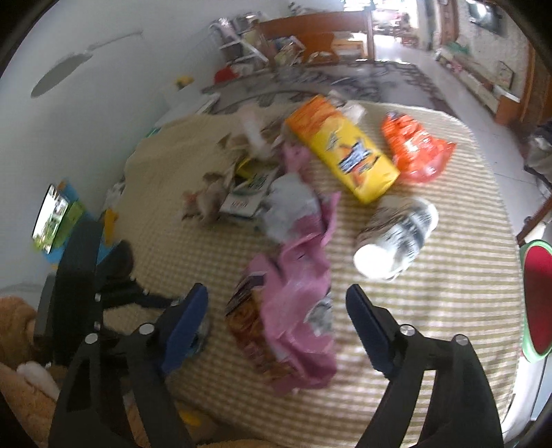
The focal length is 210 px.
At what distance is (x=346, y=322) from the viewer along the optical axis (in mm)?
185

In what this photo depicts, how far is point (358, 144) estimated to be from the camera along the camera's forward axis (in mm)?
207

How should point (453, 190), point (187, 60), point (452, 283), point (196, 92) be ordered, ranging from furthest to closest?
point (187, 60) → point (196, 92) → point (453, 190) → point (452, 283)

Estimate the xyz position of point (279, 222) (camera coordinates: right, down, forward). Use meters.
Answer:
(0.002, -0.009, 0.202)

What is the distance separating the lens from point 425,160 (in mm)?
214

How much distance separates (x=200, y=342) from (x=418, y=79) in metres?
0.734

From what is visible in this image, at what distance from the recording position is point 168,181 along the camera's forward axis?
1.273 ft

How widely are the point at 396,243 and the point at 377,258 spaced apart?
2.2 cm

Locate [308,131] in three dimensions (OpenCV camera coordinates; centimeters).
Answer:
(3.5, -11.3, 21.7)

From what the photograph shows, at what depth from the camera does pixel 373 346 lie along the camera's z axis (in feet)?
0.244

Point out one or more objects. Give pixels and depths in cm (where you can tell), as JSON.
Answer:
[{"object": "yellow bag", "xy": [342, 155], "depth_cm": 21.3}, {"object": "tipped bottle", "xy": [397, 234], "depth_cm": 16.7}, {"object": "orange bag", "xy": [414, 152], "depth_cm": 21.7}, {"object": "pink snack bag", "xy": [293, 310]}, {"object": "red-and-green seat", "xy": [538, 296]}]

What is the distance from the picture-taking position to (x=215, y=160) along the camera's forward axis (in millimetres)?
371

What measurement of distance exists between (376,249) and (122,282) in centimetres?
27.1

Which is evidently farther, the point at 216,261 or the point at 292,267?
the point at 216,261

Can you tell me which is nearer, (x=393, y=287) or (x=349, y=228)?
(x=393, y=287)

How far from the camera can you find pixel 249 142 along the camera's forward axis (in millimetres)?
225

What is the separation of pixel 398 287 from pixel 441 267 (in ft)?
0.192

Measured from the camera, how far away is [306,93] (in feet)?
1.383
